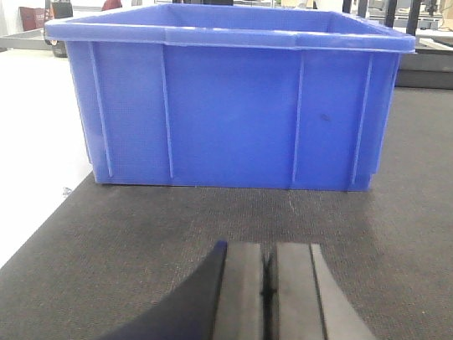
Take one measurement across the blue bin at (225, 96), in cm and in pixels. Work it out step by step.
Real size ≈ 31.8 cm
Opposite edges: (76, 92), (390, 101)
Apparent size = √((390 - 76)² + (101 - 92)²) = 314 px
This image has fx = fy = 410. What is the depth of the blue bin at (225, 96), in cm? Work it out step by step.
Distance = focal length × real size / apparent size = 410 × 31.8 / 314 = 41.5 cm
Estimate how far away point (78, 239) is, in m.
0.37
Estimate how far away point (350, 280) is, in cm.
33.0
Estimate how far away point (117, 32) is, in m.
0.38
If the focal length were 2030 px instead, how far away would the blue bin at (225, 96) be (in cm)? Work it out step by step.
Distance = focal length × real size / apparent size = 2030 × 31.8 / 314 = 205.6 cm
